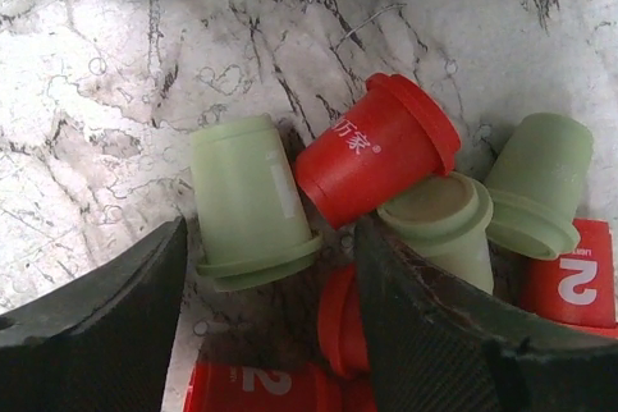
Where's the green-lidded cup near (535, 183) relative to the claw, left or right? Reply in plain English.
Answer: To grasp the green-lidded cup near (535, 183), the jaws have to slide right.
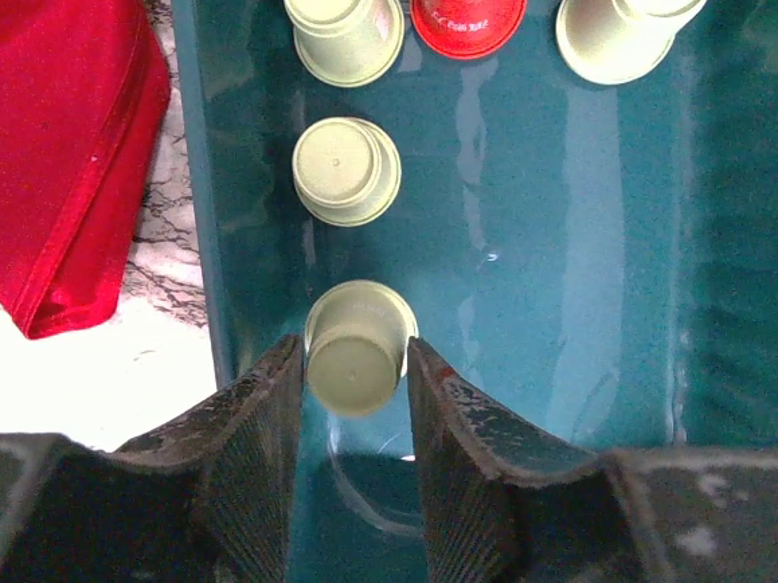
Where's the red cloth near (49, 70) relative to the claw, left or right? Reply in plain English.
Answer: To grasp the red cloth near (49, 70), the jaws have to slide left.
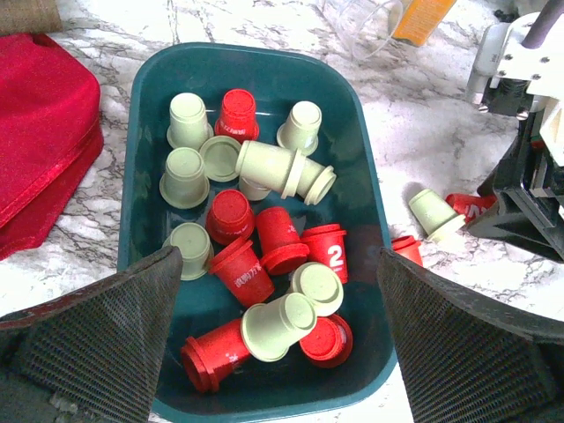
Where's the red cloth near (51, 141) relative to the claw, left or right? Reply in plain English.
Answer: To grasp the red cloth near (51, 141), the jaws have to slide left.
